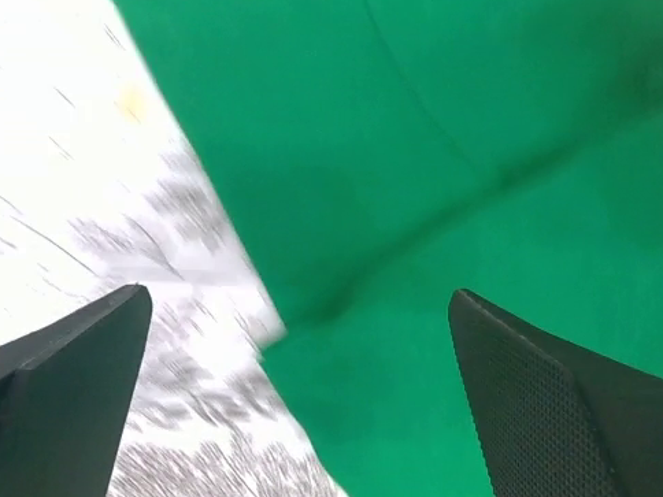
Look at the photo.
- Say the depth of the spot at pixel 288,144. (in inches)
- 8.5 inches
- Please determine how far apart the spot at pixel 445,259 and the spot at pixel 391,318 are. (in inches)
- 1.3 inches
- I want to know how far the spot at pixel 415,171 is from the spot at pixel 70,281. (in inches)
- 6.2 inches
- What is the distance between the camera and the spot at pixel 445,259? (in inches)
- 8.5 inches
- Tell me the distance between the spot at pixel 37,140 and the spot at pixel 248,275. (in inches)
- 4.3 inches
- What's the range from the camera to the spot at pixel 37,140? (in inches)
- 8.8 inches
